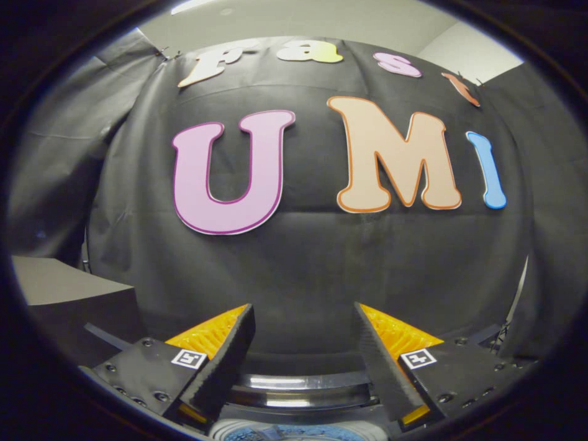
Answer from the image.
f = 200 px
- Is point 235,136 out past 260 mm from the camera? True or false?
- True
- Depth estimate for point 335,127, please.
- 39.4 cm, roughly.
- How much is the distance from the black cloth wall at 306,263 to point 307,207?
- Estimated: 12.2 cm.
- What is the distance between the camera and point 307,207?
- It's 38.4 cm away.
